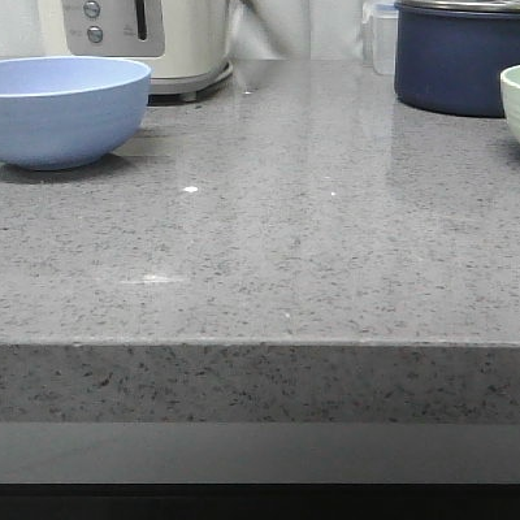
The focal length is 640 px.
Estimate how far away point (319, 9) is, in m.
0.799
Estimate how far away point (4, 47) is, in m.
0.830
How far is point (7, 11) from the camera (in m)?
0.804
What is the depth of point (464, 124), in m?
0.544
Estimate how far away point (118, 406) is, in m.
0.255
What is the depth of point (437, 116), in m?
0.553
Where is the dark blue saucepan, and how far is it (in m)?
(455, 43), 0.528 m
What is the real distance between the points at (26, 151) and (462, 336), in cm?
28.6
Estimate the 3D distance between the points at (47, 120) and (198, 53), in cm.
23.3
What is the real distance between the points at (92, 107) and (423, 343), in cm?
25.4
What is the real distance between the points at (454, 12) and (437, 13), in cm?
1.5
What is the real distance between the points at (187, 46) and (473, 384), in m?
0.430
